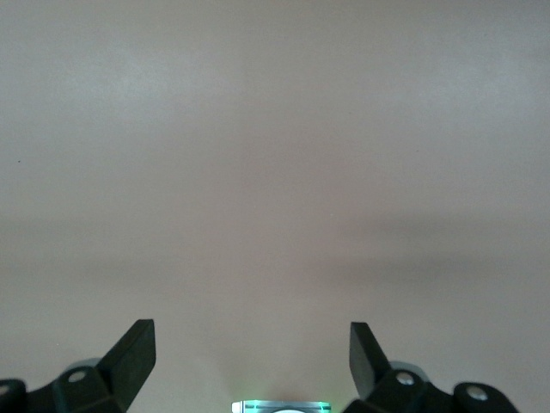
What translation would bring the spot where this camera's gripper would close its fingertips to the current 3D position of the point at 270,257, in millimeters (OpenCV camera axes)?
(-1, 29, 431)

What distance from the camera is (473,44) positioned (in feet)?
1.70

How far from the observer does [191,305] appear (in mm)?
615

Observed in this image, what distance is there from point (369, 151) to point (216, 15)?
1.069 feet

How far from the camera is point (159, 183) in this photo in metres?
0.57

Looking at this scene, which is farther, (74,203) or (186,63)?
(74,203)

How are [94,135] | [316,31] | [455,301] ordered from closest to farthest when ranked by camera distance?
1. [316,31]
2. [94,135]
3. [455,301]

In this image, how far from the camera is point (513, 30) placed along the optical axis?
0.51m

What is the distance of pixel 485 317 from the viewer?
1.988 feet

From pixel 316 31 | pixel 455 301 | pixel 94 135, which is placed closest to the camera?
pixel 316 31

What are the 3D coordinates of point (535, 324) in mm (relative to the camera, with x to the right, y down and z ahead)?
(475, 215, 605)

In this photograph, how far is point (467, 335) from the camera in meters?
0.61

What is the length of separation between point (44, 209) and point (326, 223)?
49.8 centimetres

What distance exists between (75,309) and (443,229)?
0.69 m

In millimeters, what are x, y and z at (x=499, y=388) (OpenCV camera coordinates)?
(426, 345, 630)

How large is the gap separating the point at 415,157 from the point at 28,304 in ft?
2.46

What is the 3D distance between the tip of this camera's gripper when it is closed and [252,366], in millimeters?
535

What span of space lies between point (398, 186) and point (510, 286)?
0.28 meters

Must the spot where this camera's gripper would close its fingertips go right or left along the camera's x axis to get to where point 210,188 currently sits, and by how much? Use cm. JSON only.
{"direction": "left", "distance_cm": 10.3}

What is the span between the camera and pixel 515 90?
0.53 metres

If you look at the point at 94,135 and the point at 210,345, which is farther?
the point at 210,345

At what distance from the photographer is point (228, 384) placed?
64.7cm

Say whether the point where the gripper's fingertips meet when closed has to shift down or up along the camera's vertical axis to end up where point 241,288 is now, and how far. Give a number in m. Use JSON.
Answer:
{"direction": "down", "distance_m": 0.088}

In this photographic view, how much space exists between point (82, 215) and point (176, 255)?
0.18 meters

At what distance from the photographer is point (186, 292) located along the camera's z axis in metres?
0.61

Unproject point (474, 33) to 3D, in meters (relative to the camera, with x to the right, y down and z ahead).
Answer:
(0.310, -0.274, 0.516)

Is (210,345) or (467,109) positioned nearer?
(467,109)
